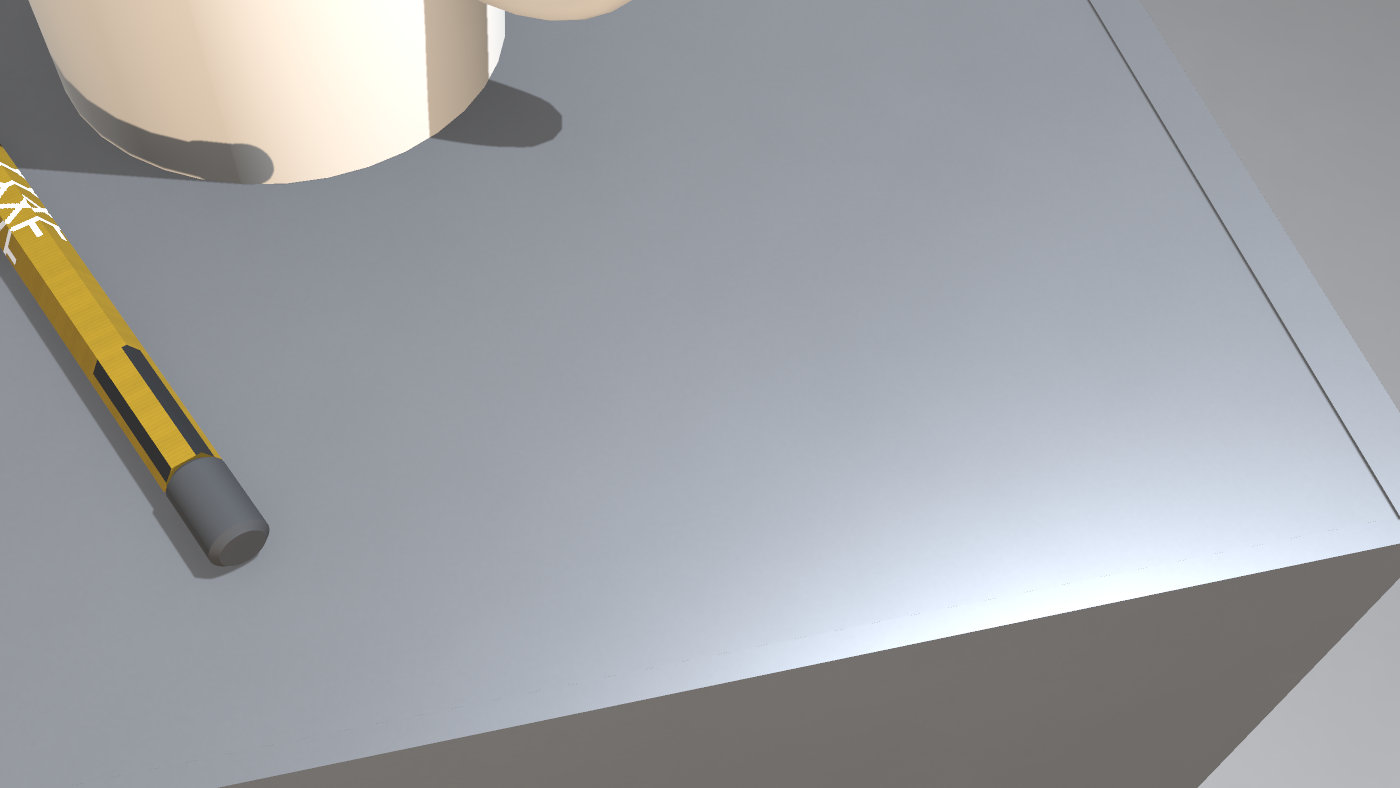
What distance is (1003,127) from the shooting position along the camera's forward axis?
0.244m

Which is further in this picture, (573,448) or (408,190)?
(408,190)

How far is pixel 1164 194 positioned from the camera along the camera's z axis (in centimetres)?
23.7

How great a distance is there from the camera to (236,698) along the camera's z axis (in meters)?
0.177

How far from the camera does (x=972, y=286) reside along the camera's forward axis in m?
0.223

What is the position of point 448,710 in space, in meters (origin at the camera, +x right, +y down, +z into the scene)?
(-0.031, 0.039, 0.178)

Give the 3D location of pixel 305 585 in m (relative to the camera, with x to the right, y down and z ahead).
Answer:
(-0.052, 0.025, 0.186)

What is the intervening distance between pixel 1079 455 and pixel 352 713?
0.106 meters

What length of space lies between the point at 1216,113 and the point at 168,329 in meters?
1.806

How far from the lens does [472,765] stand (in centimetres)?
18.4

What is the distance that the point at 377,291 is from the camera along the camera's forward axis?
215 mm

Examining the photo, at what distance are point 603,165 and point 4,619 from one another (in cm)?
11.1

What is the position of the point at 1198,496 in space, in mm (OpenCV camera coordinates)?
(71, 15, 203)

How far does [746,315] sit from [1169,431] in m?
0.065

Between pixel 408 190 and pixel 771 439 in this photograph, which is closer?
pixel 771 439

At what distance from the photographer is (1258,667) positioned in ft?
0.755

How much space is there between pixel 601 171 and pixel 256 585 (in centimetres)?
8.7

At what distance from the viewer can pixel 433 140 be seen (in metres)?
0.234

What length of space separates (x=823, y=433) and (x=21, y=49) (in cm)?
15.1

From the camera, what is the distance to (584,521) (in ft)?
0.638

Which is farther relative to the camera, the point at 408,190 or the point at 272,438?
the point at 408,190
